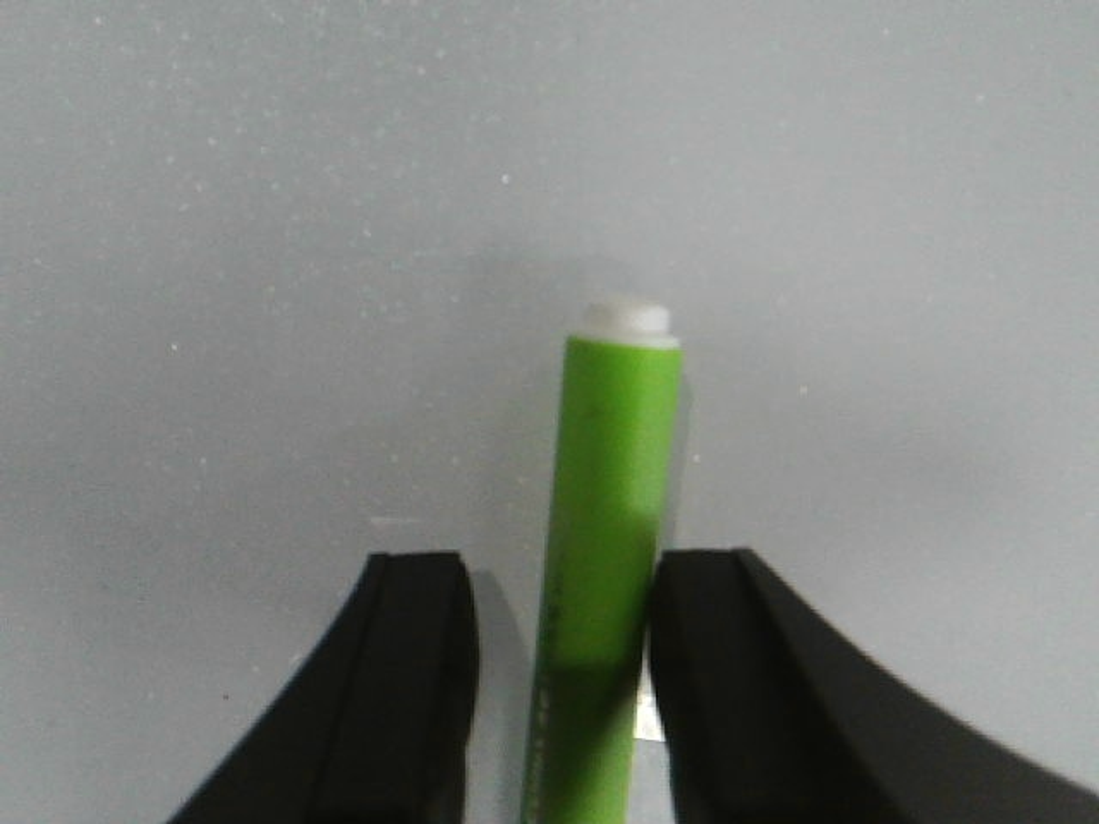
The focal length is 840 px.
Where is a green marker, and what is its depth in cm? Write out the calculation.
Location: (620, 390)
Edge pixels: (547, 558), (649, 568)
Size in pixels = √((649 - 547)² + (568 - 558)²) = 102 px
Real size ≈ 1.3 cm
Distance from the camera = focal length · real size / size in pixels = 840 · 1.3 / 102 = 10.7 cm
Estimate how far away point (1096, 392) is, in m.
0.124
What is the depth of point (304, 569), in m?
0.128
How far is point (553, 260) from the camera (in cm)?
12.1
